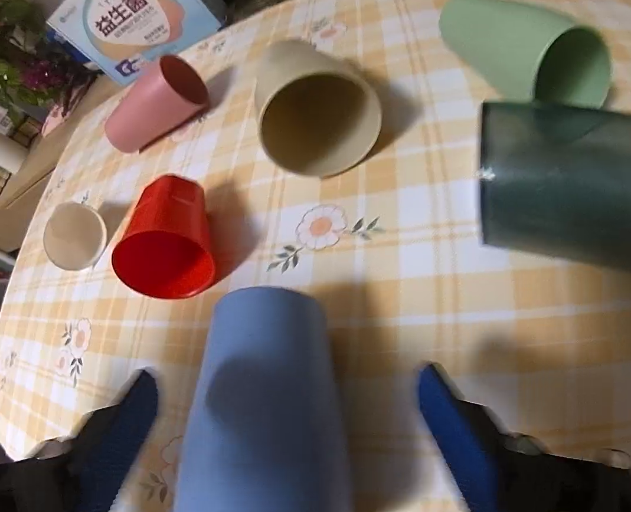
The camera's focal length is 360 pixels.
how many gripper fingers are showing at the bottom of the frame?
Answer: two fingers
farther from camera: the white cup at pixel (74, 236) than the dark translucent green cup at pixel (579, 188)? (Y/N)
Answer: Y
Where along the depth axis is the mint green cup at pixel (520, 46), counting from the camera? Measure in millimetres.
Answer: 138
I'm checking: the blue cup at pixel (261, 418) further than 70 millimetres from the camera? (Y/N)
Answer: Y
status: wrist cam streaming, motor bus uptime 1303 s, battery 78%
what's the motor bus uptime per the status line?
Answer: The motor bus uptime is 1303 s.
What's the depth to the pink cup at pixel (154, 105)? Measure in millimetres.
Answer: 305
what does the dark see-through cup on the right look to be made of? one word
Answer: Plastic
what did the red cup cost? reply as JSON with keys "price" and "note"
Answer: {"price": null, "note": "can't tell the price from a photo"}
